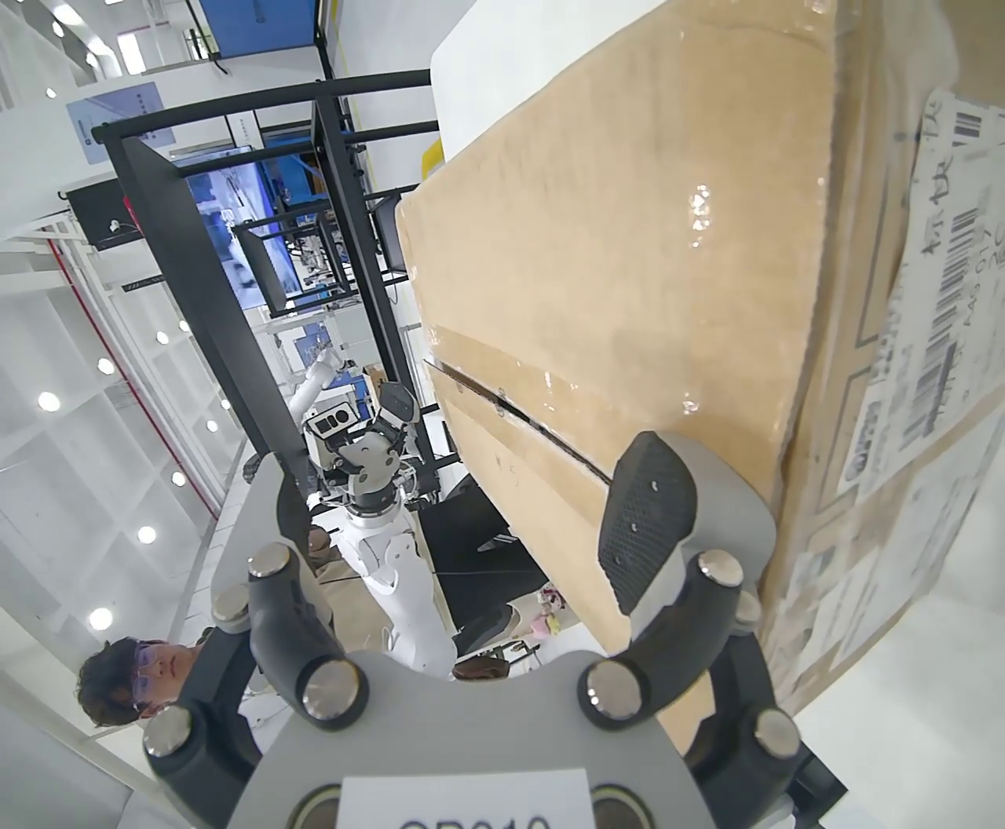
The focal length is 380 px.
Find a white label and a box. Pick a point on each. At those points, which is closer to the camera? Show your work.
White label: pixel (524, 798), depth: about 4.4 cm
Box: pixel (675, 240), depth: about 7.6 cm
Compare the depths: 4.4 < 7.6
Closer: white label
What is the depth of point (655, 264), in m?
0.083
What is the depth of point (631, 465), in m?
0.095
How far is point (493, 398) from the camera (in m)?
0.220
